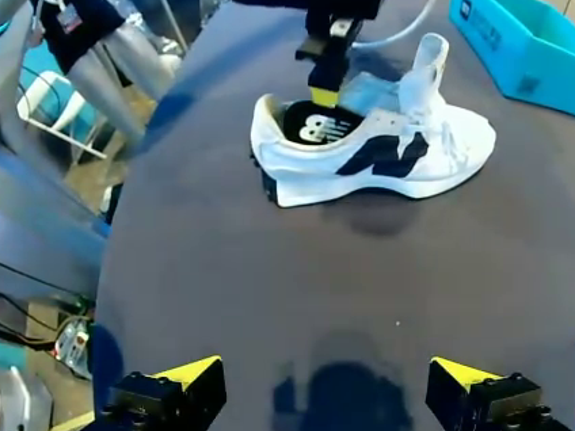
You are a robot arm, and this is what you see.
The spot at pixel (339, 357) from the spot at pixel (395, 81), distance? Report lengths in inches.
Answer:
16.3 in.
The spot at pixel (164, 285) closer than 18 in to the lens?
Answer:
Yes.
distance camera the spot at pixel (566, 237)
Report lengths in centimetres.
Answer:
24.1 cm.
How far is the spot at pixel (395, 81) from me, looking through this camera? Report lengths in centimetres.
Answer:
41.0 cm.
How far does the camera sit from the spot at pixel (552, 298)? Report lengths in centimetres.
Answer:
21.5 cm.
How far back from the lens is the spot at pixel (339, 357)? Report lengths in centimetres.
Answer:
24.8 cm.
